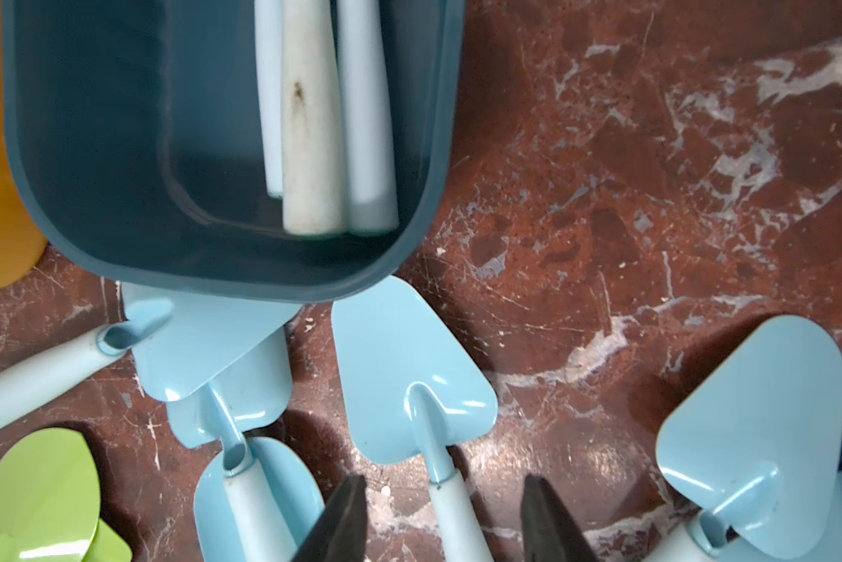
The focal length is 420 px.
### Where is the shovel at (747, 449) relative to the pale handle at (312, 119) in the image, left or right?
Right

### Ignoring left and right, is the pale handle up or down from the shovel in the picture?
Up

